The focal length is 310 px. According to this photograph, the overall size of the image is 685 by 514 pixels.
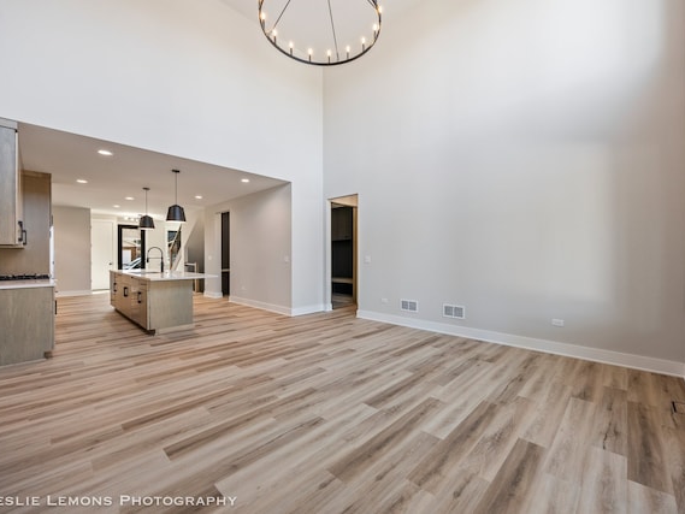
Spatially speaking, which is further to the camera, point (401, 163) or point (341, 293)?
point (341, 293)

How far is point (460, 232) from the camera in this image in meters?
4.52

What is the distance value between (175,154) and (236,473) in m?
4.26

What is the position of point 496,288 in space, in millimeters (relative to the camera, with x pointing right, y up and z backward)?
(2136, -431, -4196)

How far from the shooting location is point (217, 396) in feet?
8.84

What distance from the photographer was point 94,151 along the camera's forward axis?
4.35 metres

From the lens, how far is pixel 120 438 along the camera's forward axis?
211cm

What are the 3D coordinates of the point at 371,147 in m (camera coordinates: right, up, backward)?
(0.54, 2.00, -5.64)

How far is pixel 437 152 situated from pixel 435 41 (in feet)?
5.79

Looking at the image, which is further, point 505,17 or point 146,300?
point 146,300

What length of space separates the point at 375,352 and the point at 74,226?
9992mm

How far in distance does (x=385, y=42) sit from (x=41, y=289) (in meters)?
6.24

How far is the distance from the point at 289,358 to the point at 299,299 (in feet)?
8.81

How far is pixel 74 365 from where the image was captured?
3523mm

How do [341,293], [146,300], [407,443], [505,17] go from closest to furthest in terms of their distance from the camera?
1. [407,443]
2. [505,17]
3. [146,300]
4. [341,293]

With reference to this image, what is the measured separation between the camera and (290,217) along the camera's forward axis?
6.19m

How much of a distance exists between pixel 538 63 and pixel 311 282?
5098mm

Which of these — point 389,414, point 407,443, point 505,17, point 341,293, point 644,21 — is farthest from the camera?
point 341,293

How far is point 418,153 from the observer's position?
4.99 m

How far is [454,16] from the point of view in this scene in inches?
182

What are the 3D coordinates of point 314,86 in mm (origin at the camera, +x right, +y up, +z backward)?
(-556, 3550, -6449)

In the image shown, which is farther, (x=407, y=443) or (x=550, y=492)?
(x=407, y=443)

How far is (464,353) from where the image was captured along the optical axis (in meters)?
3.77
